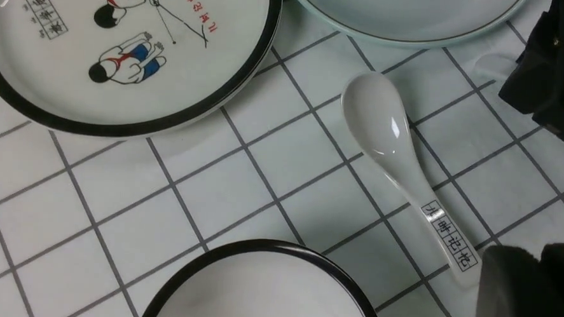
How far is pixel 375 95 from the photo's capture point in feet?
1.076

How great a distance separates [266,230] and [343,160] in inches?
2.40

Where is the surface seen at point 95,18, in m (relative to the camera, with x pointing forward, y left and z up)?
(0.369, 0.118, 0.089)

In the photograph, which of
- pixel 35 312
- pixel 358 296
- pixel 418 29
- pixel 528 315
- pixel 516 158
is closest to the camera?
pixel 528 315

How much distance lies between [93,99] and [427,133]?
201 millimetres

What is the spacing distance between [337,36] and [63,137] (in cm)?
17.8

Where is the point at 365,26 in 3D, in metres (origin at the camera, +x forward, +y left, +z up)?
(0.352, -0.052, 0.082)

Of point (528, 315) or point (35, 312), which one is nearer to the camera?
point (528, 315)

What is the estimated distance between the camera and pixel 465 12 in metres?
0.360

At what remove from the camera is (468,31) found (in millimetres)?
347

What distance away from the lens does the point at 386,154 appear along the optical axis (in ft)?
1.082

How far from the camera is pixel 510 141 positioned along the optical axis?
0.338m

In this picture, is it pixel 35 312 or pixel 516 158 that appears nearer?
pixel 35 312

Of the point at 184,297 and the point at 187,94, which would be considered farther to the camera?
the point at 187,94

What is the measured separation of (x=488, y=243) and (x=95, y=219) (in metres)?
0.220

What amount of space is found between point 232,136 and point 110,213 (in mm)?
81

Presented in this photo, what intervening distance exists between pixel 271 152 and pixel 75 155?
0.114m

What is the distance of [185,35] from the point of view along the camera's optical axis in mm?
363

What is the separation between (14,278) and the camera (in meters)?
0.319

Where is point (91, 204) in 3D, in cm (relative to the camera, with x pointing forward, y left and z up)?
(33.2, 10.7, -2.6)

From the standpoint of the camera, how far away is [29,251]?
1.062ft

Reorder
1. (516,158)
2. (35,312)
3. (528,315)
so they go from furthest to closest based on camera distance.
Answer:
(516,158) → (35,312) → (528,315)

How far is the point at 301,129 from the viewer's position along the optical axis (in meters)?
0.345
